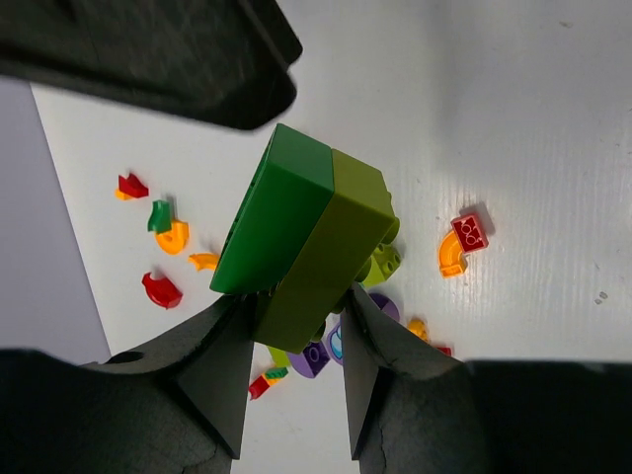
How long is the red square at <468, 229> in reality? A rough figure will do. Roughly 24 mm
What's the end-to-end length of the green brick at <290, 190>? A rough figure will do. Roughly 52 mm
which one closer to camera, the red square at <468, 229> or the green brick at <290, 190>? The green brick
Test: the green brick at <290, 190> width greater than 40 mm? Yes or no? No
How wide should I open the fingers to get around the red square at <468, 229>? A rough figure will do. Roughly 17 mm
